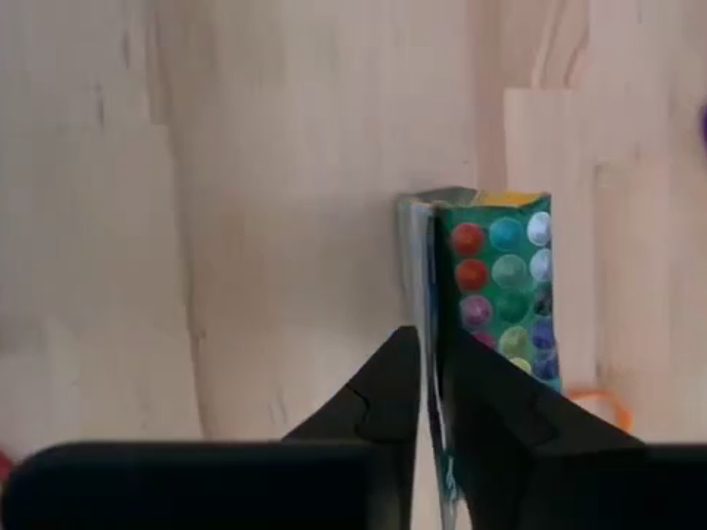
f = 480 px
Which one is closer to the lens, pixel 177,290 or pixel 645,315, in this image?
pixel 177,290
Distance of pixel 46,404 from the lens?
7.1 inches
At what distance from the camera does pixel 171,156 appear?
7.1 inches
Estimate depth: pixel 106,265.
7.1 inches
